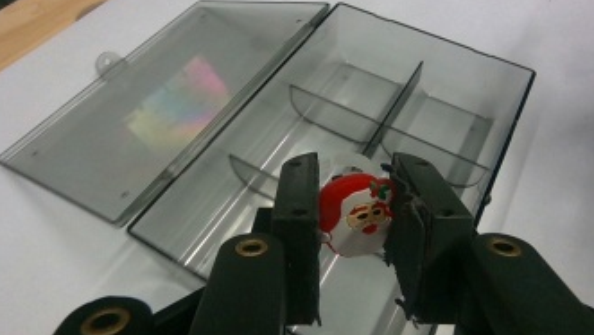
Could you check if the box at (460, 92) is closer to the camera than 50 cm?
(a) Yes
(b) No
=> a
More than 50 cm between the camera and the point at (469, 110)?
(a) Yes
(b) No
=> b
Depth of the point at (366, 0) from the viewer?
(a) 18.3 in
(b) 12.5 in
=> b
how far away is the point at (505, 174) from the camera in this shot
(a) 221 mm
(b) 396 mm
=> a
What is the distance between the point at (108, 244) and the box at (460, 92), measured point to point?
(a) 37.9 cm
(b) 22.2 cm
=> b
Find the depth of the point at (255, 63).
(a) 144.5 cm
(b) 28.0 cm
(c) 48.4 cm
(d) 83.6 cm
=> b
